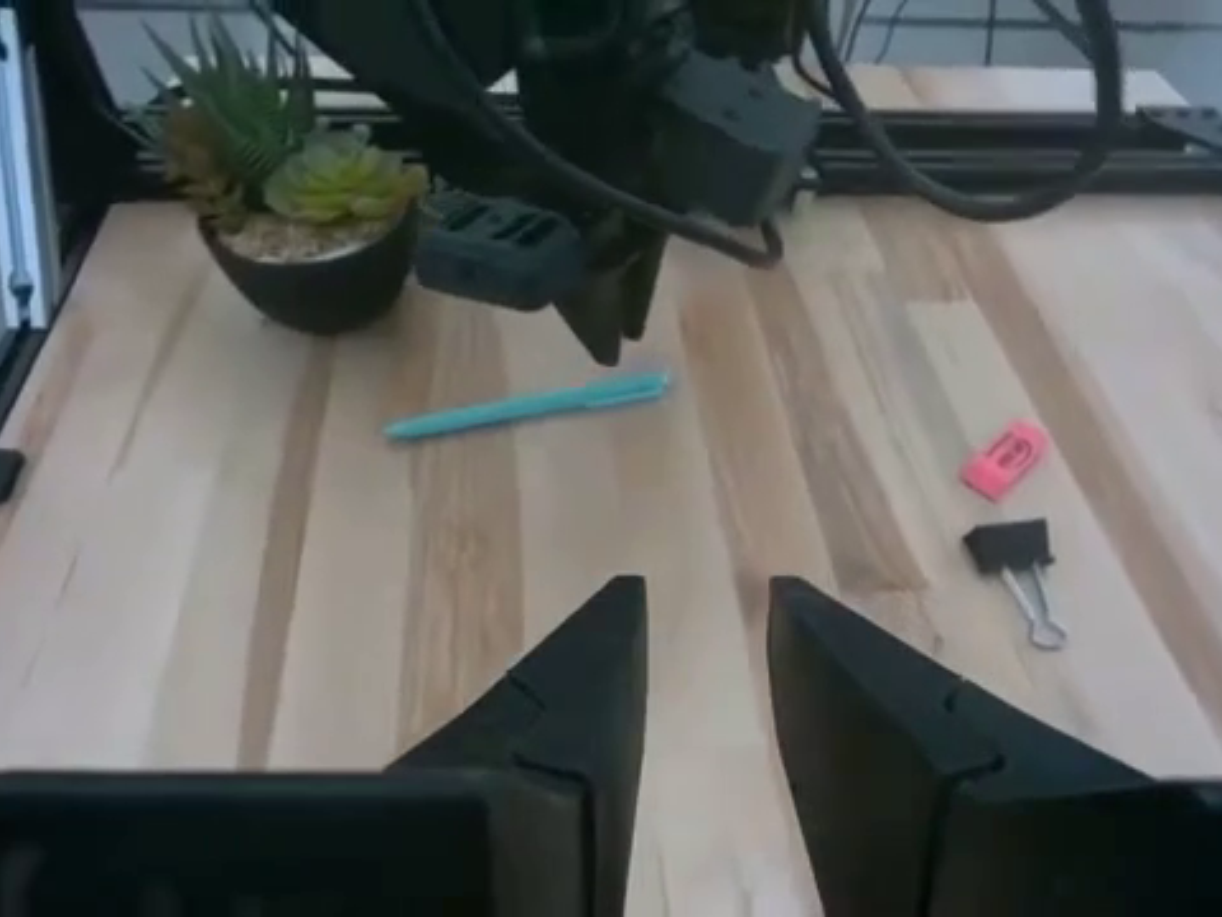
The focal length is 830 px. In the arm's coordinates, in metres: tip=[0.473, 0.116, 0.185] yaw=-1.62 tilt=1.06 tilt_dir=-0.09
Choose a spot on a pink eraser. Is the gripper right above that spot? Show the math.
Pink eraser: at (1004, 459)
Spot straight below the gripper: below the image
Error right in the image ≈ 0.182 m
Error up in the image ≈ 0.197 m
Image right, in the arm's axes = (cos(yaw), sin(yaw)) = (cos(-1.62), sin(-1.62)) = (-0.049, -0.999)
Image up, in the arm's axes = (-sin(yaw), cos(yaw)) = (0.999, -0.049)
Move = error right · image right + error up · image up = 0.182 · (-0.049, -0.999) + 0.197 · (0.999, -0.049) = (0.188, -0.191) m
New position = tip + move = (0.473, 0.116) + (0.188, -0.191) = (0.661, -0.075) m
Length of the move = √(0.188² + (-0.191)²) = 0.268 m
Lined up (within 0.02 m)? 0.268 ≥ 0.02, so no
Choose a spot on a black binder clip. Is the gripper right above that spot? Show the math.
Black binder clip: at (1014, 566)
Spot straight below the gripper: below the image
Error right in the image ≈ 0.169 m
Error up in the image ≈ 0.138 m
Image right, in the arm's axes = (cos(yaw), sin(yaw)) = (cos(-1.62), sin(-1.62)) = (-0.049, -0.999)
Image up, in the arm's axes = (-sin(yaw), cos(yaw)) = (0.999, -0.049)
Move = error right · image right + error up · image up = 0.169 · (-0.049, -0.999) + 0.138 · (0.999, -0.049) = (0.130, -0.176) m
New position = tip + move = (0.473, 0.116) + (0.130, -0.176) = (0.603, -0.060) m
Length of the move = √(0.130² + (-0.176)²) = 0.219 m
Lined up (within 0.02 m)? 0.219 ≥ 0.02, so no
